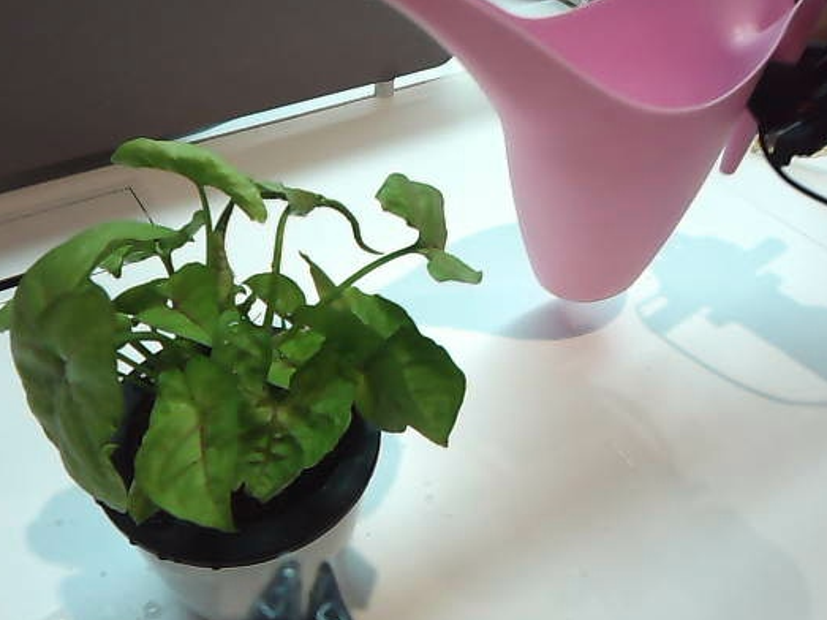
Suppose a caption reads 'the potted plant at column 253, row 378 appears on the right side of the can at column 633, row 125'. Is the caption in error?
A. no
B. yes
B.
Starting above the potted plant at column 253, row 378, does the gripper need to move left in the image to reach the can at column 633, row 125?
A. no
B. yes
A.
